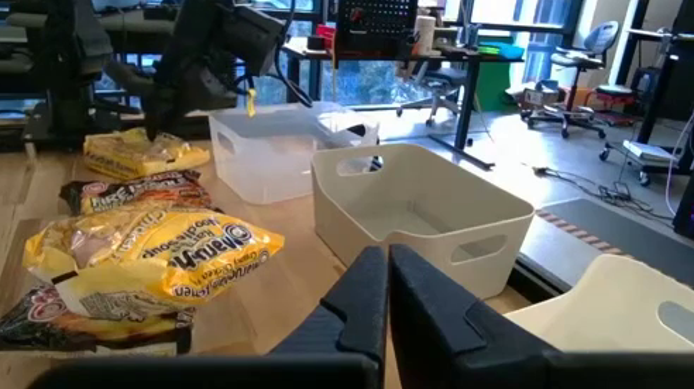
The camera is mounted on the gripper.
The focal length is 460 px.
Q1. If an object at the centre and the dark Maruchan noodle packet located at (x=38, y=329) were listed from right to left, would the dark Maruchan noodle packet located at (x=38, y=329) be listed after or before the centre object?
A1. after

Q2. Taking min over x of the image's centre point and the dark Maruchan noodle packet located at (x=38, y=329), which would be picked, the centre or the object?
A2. the object

